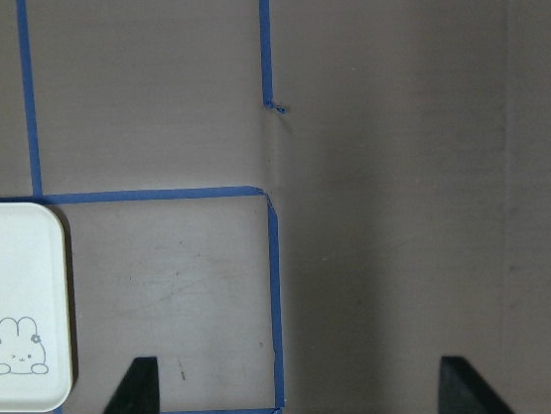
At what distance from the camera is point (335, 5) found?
0.451m

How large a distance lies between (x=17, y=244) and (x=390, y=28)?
438mm

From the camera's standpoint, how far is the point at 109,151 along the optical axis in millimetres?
465

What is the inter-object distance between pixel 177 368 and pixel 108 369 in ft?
0.240

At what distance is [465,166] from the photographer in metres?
0.470

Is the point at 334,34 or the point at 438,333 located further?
the point at 438,333

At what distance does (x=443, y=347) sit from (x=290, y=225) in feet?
0.681

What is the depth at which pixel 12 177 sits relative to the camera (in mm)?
467

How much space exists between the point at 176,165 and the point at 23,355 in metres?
0.262

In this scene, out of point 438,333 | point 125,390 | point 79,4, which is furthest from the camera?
point 438,333

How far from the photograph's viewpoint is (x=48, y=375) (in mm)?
489

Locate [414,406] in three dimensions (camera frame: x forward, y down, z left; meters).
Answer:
(0.498, 0.213, -0.149)

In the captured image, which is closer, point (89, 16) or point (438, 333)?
point (89, 16)

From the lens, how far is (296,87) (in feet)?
1.507

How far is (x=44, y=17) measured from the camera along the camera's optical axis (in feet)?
1.477

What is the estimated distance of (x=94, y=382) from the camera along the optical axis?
0.492m

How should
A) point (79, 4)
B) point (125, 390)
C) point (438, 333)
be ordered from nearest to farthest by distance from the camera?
point (125, 390), point (79, 4), point (438, 333)

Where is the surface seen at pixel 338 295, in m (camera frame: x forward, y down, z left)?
(0.483, 0.092, -0.065)

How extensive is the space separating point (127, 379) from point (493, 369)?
1.552 feet

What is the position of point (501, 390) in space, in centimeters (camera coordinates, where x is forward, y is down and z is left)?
(49.7, 19.6, -24.1)

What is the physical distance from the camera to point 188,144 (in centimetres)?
46.5

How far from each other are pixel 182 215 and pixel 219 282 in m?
0.080
